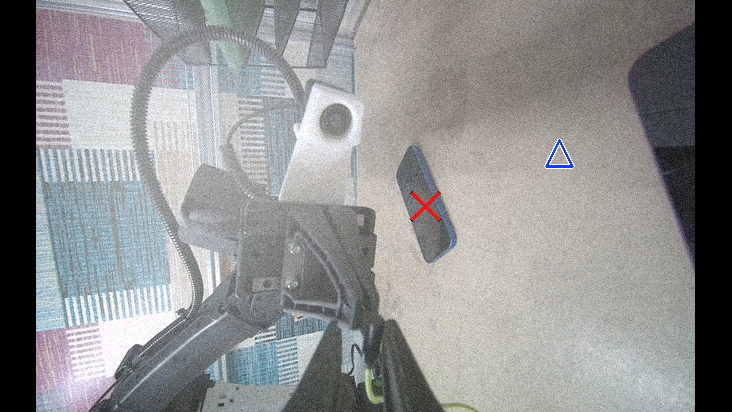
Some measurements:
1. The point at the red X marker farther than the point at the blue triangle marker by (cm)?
Approximately 15.6 cm.
